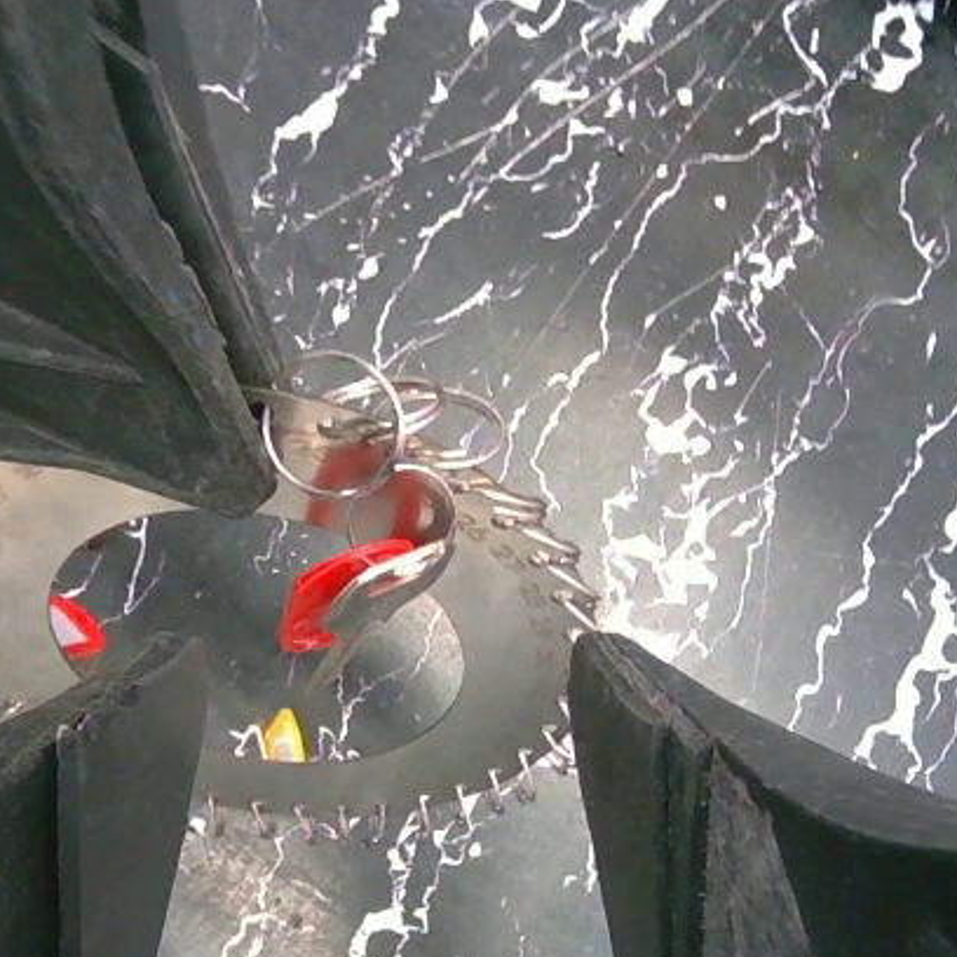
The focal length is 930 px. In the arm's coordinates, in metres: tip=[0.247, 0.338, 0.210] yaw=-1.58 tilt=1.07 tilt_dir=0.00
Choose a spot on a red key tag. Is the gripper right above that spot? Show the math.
Red key tag: pixel (320, 585)
Where the gripper would land: (360, 639)
Offset right in the image ~ -0.007 m
Offset up in the image ~ 0.010 m
Image right, in the arm's axes = (cos(yaw), sin(yaw)) = (cos(-1.58), sin(-1.58)) = (-0.009, -1.000)
Image up, in the arm's axes = (-sin(yaw), cos(yaw)) = (1.000, -0.009)
Move = offset right * image right + offset up * image up = -0.007 * (-0.009, -1.000) + 0.010 * (1.000, -0.009) = (0.010, 0.007) m
New position = tip + move = (0.247, 0.338) + (0.010, 0.007) = (0.257, 0.345) m
Distance to move = sqrt(0.010**2 + 0.007**2) = 0.012 m
Lined up (within 0.02 m)? 0.012 < 0.02, so yes
